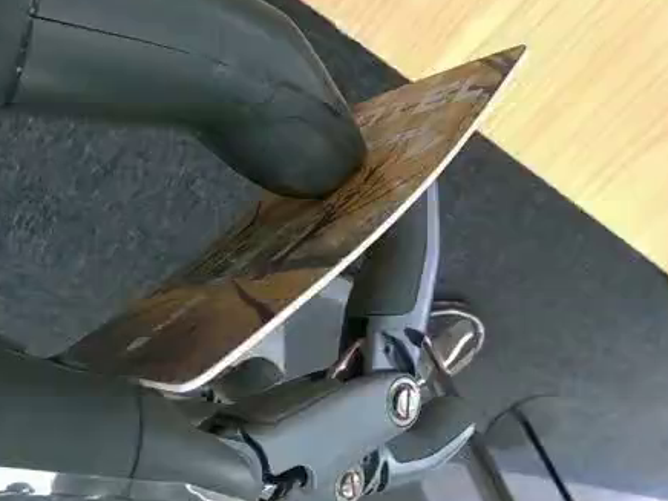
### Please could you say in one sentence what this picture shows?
The picture shows a close-up of a dark robotic hand gripping a thin, brown printed card above a dark grey surface, with a light wood-grained area in the corner.

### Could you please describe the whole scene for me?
Dark grey robotic fingers with metal screws at their joints are holding a thin, slightly bent card with a brown printed picture and a pale edge. Behind them is a dark grey, textured surface. A light, wood-grained surface fills the upper right corner.

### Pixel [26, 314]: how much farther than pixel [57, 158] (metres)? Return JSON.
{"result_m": 0.20}

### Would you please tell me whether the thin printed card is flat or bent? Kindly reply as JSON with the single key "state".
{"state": "bent"}

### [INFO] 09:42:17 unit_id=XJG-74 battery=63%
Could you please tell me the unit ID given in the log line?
The unit ID is XJG-74.

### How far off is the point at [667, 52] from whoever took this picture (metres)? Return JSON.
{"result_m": 0.31}

